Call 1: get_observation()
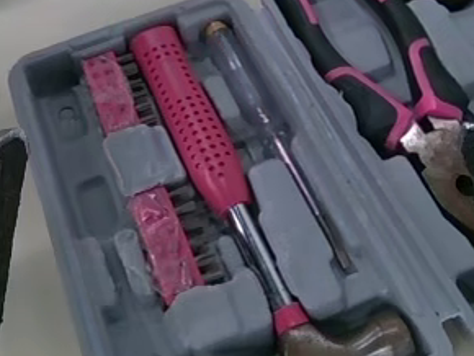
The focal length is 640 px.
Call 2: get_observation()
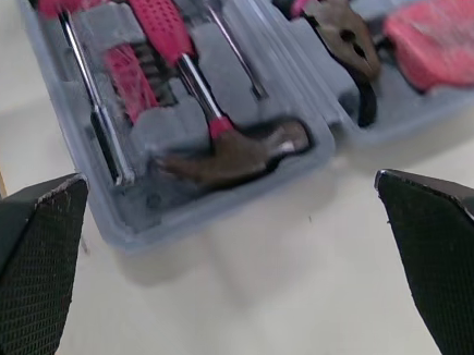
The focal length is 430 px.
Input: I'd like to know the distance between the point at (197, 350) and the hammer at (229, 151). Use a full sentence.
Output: Between the point at (197, 350) and the hammer at (229, 151), the distance is 9.2 cm.
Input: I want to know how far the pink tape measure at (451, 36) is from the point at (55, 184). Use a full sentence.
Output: The vector from the pink tape measure at (451, 36) to the point at (55, 184) has a length of 22.1 cm.
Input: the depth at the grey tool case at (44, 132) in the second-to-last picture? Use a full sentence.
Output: The z-distance from the camera to the grey tool case at (44, 132) in the second-to-last picture is 28.5 cm.
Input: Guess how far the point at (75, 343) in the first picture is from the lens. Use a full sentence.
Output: The range from the camera to the point at (75, 343) in the first picture is 25.1 cm.
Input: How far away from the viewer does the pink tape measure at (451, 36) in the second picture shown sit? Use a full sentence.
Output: The pink tape measure at (451, 36) in the second picture shown appears at a camera distance of 22.9 cm.
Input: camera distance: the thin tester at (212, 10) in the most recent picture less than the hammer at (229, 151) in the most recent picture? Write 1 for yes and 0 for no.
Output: 0
